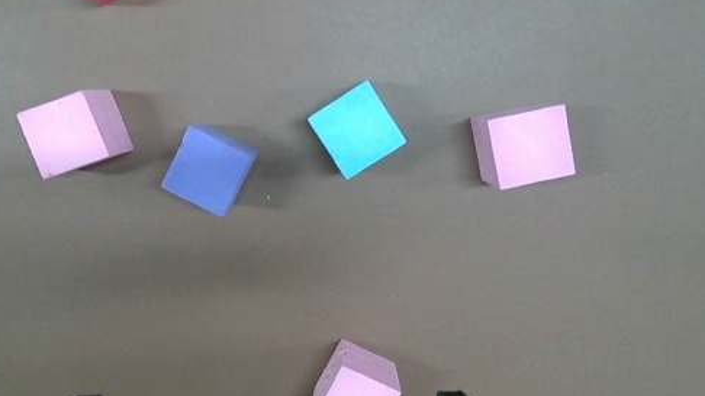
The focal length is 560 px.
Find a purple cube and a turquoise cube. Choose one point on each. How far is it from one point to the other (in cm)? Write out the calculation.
Purple cube: pixel (208, 171), depth ≈ 47.0 cm
Turquoise cube: pixel (357, 128), depth ≈ 45.9 cm
Offset in the image plane ≈ 12.9 cm
Depth offset = 47.0 - 45.9 = 1.1 cm
Straight-line distance = √(offset in the image plane² + depth offset²) = √(12.9² + 1.1²) = 12.9 cm
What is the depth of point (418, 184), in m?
0.523
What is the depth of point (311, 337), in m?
0.555
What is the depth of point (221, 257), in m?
0.546
